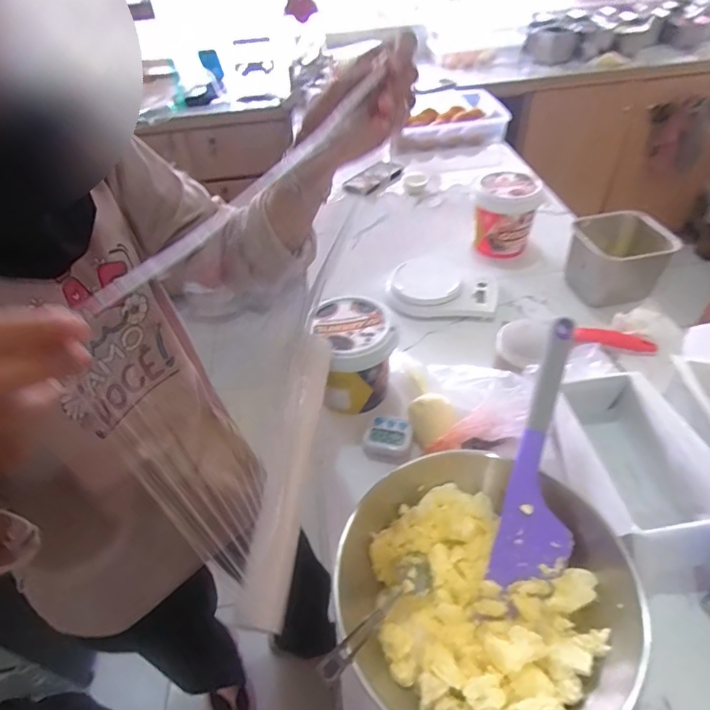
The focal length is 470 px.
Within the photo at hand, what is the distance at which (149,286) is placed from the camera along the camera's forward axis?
48.5 cm

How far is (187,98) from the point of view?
1599mm

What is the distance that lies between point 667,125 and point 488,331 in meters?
1.69

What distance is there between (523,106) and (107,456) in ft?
6.11

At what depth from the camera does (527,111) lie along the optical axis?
177.5 cm

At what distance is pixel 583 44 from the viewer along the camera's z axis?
5.631 ft

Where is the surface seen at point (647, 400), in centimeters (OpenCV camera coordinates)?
(36.5, 5.7, 58.6)

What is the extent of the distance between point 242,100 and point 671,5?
1.73 metres

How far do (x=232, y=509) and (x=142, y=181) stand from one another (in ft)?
1.46

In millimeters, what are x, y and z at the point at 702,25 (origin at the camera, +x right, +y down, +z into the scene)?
(1296, -1228, 1754)

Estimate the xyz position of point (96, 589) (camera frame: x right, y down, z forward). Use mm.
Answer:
(-310, 281, 564)

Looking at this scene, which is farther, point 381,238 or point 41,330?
point 381,238

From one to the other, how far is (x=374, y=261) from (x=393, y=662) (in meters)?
0.77

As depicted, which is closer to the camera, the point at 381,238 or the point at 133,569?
the point at 133,569

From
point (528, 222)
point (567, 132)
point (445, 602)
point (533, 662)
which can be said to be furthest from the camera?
point (567, 132)

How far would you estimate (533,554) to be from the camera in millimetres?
465

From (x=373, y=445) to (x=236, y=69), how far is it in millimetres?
1536

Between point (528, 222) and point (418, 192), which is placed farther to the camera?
point (418, 192)

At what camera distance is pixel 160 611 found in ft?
2.21

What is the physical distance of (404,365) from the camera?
698 millimetres

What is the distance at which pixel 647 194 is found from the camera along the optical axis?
2.02 m

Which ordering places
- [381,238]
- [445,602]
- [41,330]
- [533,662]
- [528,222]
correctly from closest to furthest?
1. [41,330]
2. [533,662]
3. [445,602]
4. [528,222]
5. [381,238]

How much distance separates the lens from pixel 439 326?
0.79 meters
